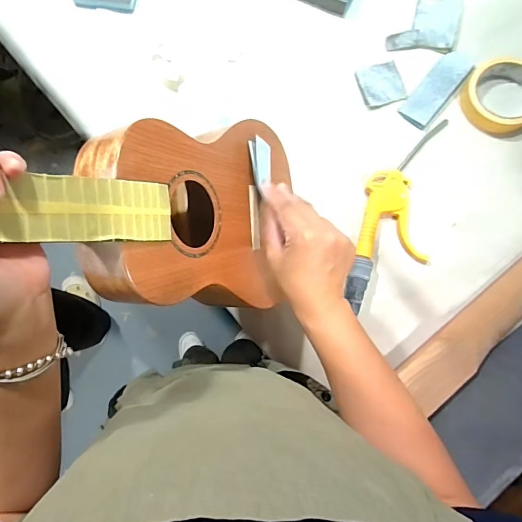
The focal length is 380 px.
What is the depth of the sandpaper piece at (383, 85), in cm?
53.0
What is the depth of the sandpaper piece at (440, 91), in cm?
51.6
